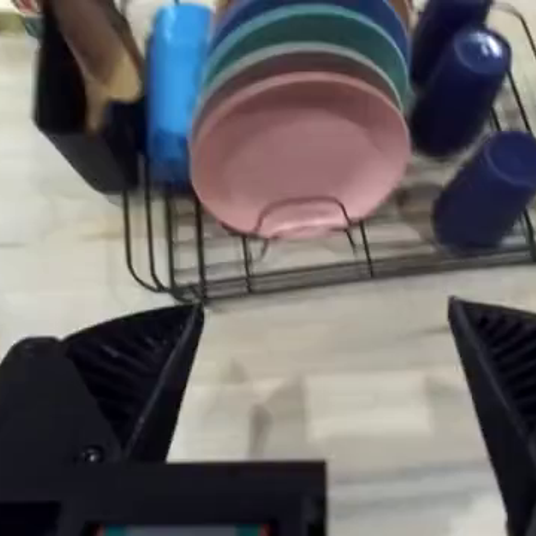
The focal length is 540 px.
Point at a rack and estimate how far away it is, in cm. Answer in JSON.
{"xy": [197, 261], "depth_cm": 49.5}
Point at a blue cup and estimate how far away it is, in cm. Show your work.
Pixel: (481, 203)
Opposite edges: (461, 168), (520, 217)
Size in the image = √((520 - 461)² + (217 - 168)²) = 77 px
Physical size ≈ 6.1 cm
Depth = focal length × physical size / size in the image = 540 × 6.1 / 77 = 42.8 cm
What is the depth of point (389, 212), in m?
0.530
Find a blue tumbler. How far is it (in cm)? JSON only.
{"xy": [435, 37], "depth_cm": 51.3}
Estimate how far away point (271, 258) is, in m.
0.504
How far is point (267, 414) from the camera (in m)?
0.452
